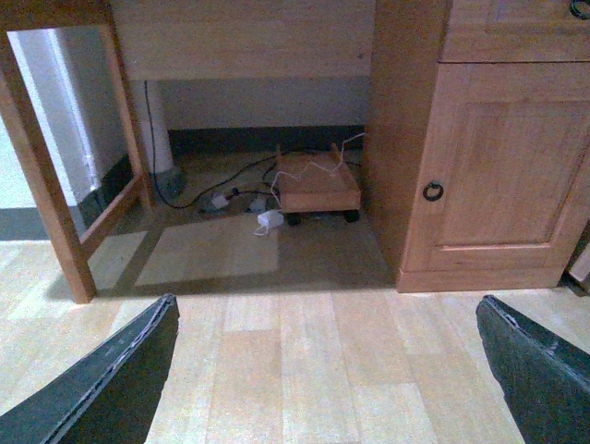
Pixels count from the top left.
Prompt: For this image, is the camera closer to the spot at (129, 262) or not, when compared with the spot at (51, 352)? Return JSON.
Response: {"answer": false}

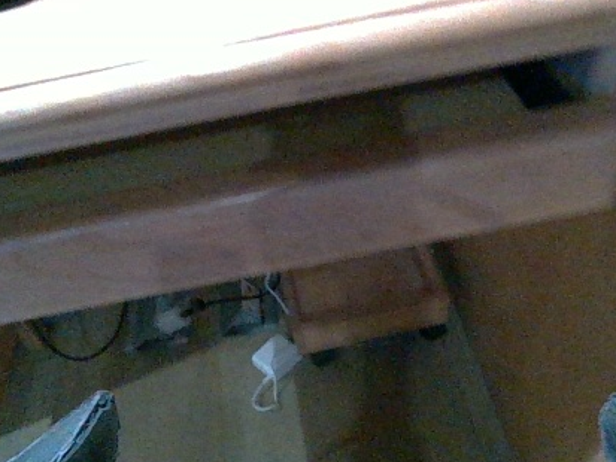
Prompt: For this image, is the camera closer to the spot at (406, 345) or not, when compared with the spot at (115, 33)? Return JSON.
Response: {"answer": false}

